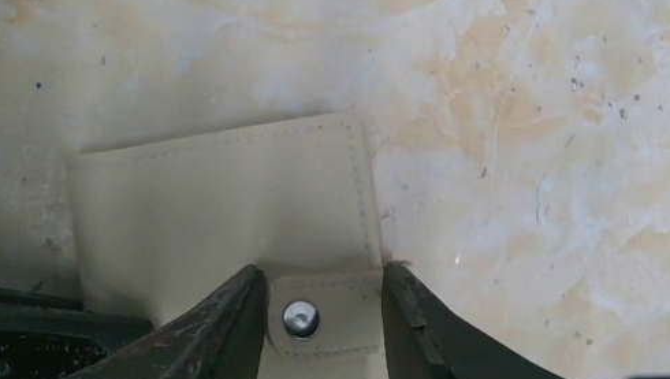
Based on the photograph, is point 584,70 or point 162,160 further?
point 584,70

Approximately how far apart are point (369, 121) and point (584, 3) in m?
0.082

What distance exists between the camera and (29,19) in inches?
5.72

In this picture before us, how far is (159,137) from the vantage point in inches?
6.10

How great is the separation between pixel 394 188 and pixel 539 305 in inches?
2.49

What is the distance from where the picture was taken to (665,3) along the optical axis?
7.76 inches

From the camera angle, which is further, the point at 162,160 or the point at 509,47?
the point at 509,47

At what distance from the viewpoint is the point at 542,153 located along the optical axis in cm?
18.7

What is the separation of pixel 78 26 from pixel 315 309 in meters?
0.093

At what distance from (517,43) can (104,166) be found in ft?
0.412

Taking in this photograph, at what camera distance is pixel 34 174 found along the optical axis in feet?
0.483

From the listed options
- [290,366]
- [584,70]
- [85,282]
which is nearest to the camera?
[85,282]

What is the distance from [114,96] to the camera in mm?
152

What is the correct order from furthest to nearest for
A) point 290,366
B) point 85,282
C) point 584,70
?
point 584,70
point 290,366
point 85,282

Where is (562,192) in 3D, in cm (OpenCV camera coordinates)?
(7.3, 0.1, 19.0)

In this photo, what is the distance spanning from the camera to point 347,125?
0.507 feet

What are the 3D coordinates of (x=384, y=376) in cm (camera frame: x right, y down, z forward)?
(1.5, 5.6, 17.5)

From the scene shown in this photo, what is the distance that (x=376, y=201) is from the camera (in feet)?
0.528

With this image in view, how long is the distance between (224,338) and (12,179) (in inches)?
3.16

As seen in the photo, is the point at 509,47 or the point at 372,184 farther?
the point at 509,47

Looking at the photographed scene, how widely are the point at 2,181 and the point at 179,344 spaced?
0.272 ft

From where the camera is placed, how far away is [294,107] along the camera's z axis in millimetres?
165

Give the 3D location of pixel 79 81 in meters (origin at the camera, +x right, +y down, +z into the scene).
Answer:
(-0.065, -0.027, 0.149)
